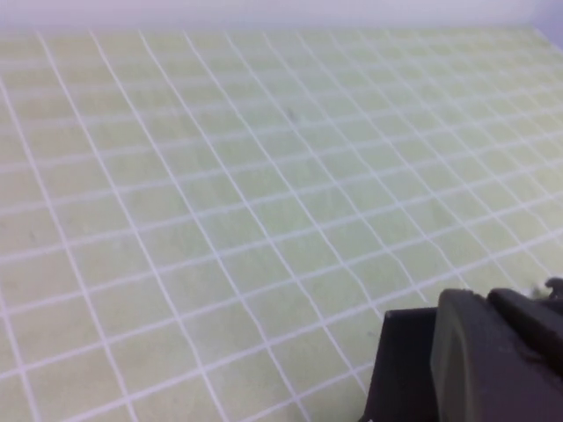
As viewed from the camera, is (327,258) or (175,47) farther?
(175,47)

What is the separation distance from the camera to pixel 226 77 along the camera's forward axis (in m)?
0.552

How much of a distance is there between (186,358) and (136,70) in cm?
30.4

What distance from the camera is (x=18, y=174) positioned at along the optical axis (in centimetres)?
39.8

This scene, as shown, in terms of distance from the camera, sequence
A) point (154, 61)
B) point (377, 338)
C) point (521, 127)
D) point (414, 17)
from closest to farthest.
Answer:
point (377, 338)
point (154, 61)
point (521, 127)
point (414, 17)

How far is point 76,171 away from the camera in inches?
16.29

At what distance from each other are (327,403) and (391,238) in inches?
6.60

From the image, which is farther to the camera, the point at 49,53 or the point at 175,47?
the point at 175,47

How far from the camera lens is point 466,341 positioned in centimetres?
9.0

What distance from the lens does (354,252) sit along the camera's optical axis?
0.435 m

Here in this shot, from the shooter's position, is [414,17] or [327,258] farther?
[414,17]

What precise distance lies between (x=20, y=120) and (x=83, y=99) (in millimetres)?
58

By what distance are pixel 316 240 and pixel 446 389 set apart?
1.080ft

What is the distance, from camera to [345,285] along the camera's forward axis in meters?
0.409

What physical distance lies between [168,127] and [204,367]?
231mm

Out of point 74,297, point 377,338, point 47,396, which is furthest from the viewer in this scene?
point 377,338

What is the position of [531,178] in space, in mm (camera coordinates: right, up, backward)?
(276, 44, -583)

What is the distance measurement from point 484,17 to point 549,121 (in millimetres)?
257

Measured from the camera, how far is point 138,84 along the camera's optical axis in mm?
505

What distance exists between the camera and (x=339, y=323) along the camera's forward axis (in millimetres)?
383

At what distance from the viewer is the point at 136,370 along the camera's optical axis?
0.325 m

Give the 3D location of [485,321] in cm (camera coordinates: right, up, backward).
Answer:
(3.7, -1.9, -9.6)

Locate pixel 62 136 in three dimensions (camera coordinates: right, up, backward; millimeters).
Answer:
(-175, 66, -435)
